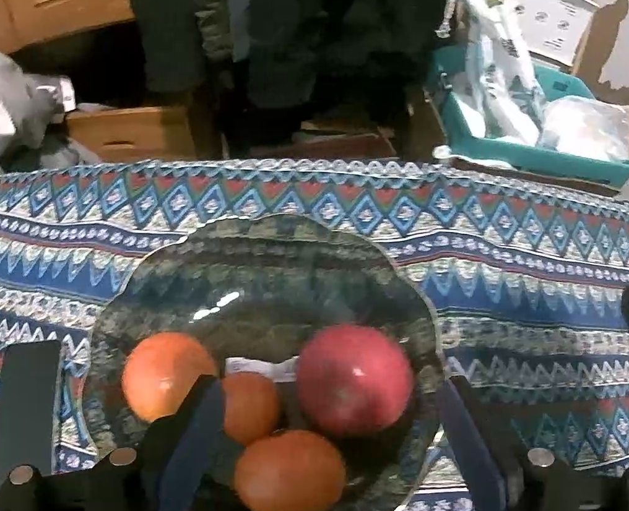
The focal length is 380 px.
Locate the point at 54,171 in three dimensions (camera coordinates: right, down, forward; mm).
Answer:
(-300, -101, 356)

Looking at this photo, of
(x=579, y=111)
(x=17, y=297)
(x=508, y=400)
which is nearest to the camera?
(x=508, y=400)

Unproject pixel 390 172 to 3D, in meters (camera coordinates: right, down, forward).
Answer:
(0.074, -0.082, 0.362)

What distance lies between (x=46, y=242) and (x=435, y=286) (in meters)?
0.376

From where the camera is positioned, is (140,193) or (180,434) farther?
(140,193)

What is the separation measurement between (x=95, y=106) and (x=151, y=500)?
902mm

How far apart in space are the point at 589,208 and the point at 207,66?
22.01 inches

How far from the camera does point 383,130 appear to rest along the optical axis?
78.4cm

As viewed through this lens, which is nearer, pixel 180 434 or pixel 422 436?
pixel 180 434

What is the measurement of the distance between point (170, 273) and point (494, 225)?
287mm

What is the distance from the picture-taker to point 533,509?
0.175 ft

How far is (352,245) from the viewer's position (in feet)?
0.893

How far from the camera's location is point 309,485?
17.3cm

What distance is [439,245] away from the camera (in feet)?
0.987

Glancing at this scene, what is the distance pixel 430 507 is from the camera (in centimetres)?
19.7

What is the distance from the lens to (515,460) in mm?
67

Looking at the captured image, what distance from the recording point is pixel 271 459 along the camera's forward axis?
0.179 metres

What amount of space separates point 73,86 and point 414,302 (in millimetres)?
896

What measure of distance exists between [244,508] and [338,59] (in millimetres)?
604

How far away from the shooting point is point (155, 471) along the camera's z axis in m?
0.066

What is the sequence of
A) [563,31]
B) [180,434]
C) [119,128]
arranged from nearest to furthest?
[180,434] < [563,31] < [119,128]

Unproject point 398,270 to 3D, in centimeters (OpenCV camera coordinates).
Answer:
(5.7, 1.0, 25.5)

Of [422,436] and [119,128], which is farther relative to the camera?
[119,128]
